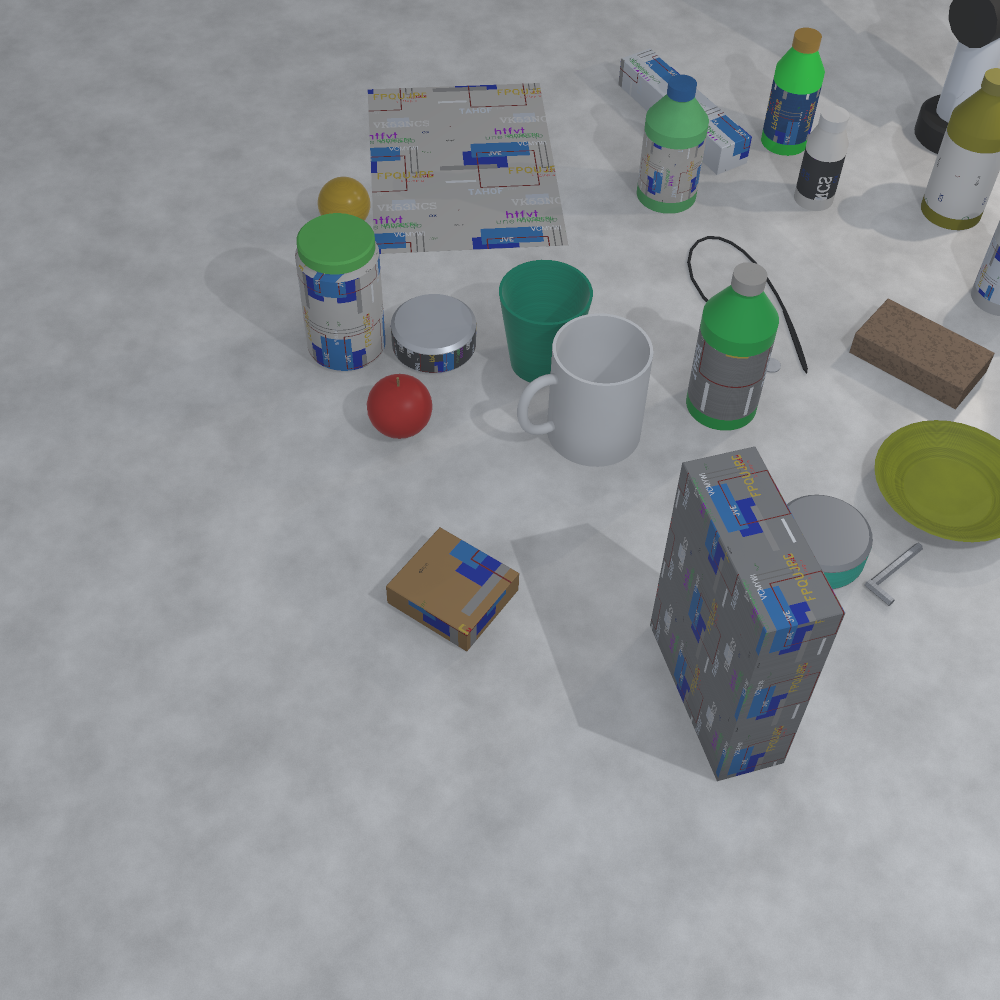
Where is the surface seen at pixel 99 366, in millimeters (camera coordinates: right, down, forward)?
(-398, -133, 1308)

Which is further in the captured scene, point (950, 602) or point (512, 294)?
point (512, 294)

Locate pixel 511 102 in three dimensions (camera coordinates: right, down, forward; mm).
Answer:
(14, -479, 1586)

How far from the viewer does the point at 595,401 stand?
1.168 meters

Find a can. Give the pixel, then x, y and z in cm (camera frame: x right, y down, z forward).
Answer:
[433, 333], at (-6.5, -16.4, 129.5)

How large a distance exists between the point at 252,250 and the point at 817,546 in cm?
68.1

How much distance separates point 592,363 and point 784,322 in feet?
0.784

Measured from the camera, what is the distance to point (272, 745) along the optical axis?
105.6 cm

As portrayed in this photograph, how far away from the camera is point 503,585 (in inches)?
44.15

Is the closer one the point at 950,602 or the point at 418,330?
the point at 950,602

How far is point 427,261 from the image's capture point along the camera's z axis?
1410 mm

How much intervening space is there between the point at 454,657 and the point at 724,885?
286 millimetres

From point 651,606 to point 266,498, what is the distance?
36.5 centimetres

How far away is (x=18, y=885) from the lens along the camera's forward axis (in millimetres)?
981

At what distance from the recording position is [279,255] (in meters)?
1.412

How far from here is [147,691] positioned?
1.084m

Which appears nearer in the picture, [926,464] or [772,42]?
[926,464]

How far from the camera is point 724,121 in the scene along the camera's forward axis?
1508mm
